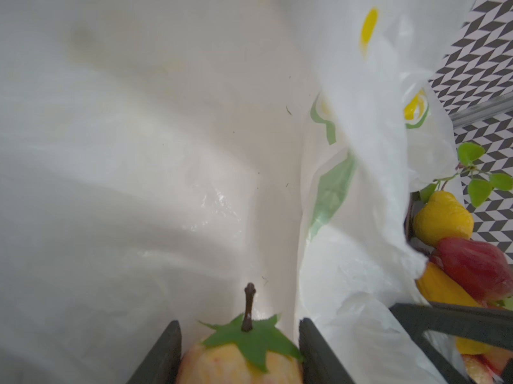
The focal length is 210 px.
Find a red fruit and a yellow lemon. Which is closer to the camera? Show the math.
Red fruit: at (475, 263), depth ≈ 21.0 cm
Yellow lemon: at (444, 219), depth ≈ 24.4 cm
Depths: 21.0 < 24.4
Closer: red fruit
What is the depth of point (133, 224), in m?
0.102
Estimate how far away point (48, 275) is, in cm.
8.2
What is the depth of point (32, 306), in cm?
7.9
